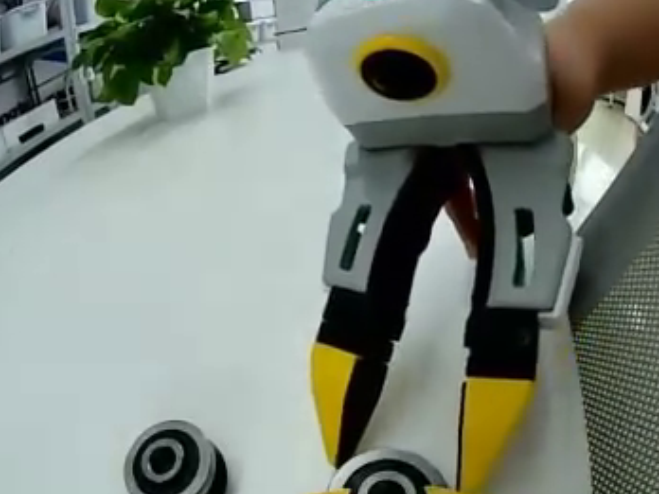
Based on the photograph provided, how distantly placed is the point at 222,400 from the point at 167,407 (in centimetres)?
3.0

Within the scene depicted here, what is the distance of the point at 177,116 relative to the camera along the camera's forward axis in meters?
0.736

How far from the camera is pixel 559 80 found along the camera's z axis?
0.143 meters

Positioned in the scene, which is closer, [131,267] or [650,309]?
[650,309]

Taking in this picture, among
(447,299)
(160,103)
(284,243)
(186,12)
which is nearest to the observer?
(447,299)

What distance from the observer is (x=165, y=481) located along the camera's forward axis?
12.2 centimetres

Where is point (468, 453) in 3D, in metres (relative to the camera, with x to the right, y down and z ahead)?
(0.043, 0.066, 0.110)

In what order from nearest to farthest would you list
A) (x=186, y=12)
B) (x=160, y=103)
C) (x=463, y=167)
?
(x=463, y=167)
(x=186, y=12)
(x=160, y=103)

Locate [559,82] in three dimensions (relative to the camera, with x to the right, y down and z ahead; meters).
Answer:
(0.094, -0.076, 0.143)

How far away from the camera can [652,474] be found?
10.9 centimetres

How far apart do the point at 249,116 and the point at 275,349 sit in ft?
1.683

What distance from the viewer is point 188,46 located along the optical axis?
652mm

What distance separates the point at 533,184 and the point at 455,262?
122 mm

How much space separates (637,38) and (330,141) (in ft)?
1.123

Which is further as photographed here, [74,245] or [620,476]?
[74,245]

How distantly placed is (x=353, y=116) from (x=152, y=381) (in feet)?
0.533

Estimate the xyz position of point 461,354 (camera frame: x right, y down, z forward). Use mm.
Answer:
(62, 51, 178)

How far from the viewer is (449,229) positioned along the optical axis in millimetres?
269

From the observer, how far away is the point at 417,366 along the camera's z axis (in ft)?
0.579

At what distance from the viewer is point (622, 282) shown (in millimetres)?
193

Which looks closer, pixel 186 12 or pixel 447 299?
pixel 447 299

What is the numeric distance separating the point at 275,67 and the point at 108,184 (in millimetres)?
811

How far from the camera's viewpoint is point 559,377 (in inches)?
6.18
